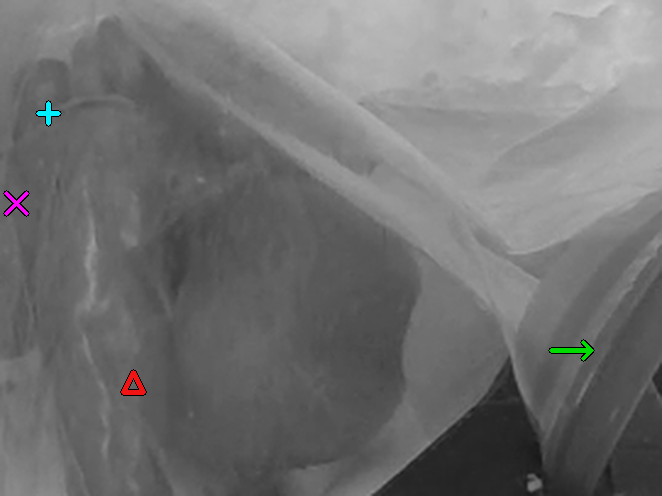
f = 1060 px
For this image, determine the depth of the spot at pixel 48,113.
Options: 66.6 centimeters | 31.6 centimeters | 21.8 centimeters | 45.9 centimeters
31.6 centimeters
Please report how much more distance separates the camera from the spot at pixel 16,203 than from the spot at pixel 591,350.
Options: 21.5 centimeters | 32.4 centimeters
21.5 centimeters
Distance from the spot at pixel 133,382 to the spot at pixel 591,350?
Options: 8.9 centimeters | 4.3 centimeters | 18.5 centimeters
18.5 centimeters
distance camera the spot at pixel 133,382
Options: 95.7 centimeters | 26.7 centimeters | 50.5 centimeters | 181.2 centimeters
26.7 centimeters
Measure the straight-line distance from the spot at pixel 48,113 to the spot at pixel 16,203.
2.6 centimeters
